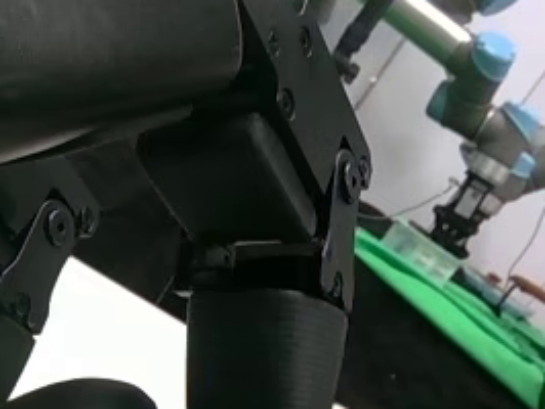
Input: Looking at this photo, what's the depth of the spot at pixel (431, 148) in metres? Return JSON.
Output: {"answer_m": 2.16}
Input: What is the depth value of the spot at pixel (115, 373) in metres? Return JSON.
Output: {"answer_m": 0.46}
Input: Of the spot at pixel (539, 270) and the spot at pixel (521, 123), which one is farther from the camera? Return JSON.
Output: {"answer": "spot at pixel (539, 270)"}
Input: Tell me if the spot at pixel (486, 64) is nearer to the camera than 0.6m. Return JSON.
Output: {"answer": false}
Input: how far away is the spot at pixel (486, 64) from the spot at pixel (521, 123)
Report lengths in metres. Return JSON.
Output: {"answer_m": 0.15}
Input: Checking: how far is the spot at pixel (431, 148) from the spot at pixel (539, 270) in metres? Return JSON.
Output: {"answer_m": 0.43}
